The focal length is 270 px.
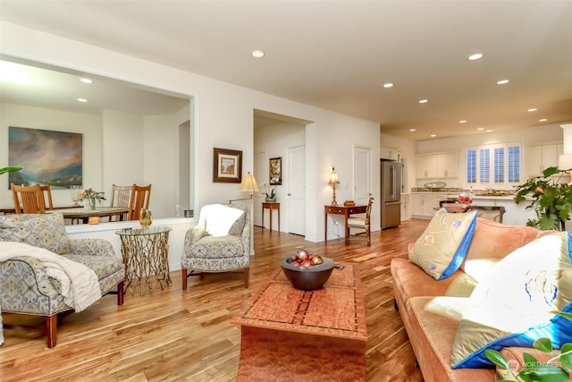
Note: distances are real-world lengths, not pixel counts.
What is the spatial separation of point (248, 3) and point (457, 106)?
4.66 metres

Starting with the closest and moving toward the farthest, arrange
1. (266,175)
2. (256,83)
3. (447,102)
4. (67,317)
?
1. (67,317)
2. (256,83)
3. (447,102)
4. (266,175)

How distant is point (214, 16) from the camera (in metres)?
2.42

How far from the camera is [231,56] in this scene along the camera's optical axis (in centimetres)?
316

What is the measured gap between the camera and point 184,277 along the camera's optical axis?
2.84m

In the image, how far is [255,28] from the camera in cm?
259

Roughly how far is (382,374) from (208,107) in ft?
11.7

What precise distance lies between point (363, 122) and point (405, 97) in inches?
64.9

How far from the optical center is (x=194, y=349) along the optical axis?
1.81m

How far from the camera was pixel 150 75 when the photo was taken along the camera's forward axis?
10.9 feet

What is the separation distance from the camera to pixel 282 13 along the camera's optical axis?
2.37 meters

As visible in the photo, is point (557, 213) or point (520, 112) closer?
point (557, 213)

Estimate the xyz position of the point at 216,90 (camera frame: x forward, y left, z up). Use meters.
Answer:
(3.86, 1.00, 1.45)

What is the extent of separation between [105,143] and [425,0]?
219 inches

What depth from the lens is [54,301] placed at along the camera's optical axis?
1807 mm

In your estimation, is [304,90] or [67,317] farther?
[304,90]

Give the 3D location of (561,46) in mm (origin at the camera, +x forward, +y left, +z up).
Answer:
(2879, -2982, 1566)

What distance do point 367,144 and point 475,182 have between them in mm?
4087

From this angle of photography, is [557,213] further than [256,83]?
No

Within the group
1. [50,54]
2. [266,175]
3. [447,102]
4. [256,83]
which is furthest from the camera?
[266,175]

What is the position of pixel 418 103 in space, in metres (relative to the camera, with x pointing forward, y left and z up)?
(4.93, -2.46, 1.62)

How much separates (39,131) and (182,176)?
2552 mm

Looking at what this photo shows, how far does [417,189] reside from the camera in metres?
8.94
